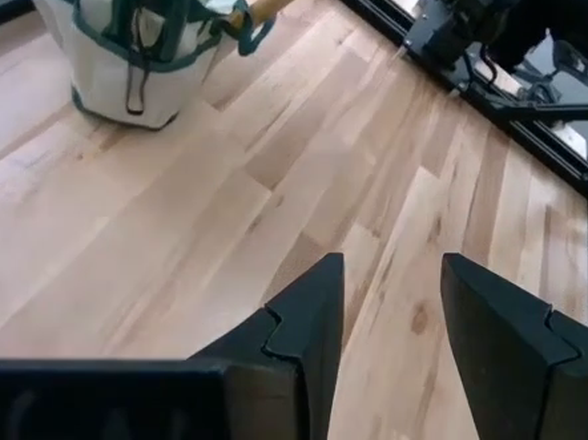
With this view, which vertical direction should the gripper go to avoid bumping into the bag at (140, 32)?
down
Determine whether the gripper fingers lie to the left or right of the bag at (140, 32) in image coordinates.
right
